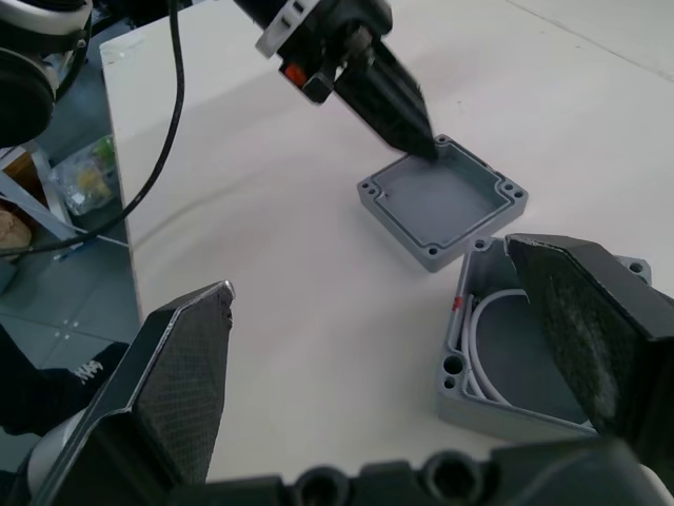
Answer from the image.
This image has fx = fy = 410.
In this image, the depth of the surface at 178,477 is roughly seven centimetres.
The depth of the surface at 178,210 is twenty-nine centimetres.
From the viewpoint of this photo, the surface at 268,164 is thirty-one centimetres away.
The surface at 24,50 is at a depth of twenty-two centimetres.
